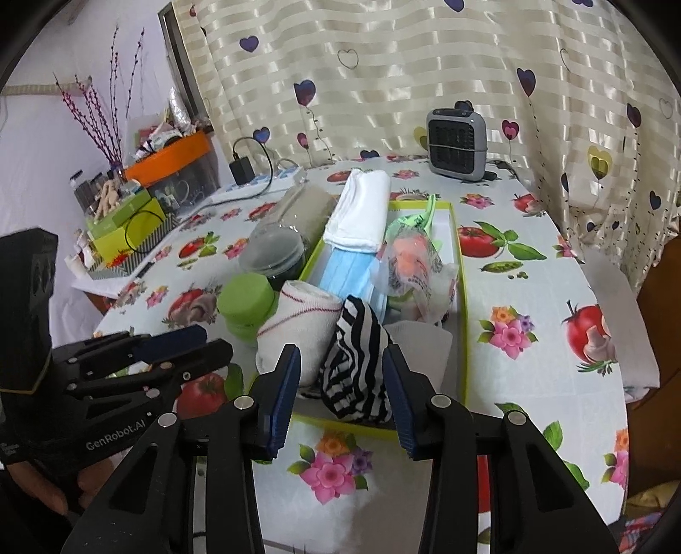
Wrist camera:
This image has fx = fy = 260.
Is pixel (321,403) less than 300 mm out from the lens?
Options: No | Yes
Yes
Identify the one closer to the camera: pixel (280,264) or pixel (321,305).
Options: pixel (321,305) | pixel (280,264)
pixel (321,305)
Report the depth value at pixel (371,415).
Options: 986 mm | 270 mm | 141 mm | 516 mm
141 mm
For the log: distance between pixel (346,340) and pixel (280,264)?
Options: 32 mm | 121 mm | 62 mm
121 mm
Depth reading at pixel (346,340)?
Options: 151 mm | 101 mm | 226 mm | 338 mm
151 mm
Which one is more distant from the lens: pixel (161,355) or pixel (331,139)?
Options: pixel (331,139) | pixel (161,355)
pixel (331,139)
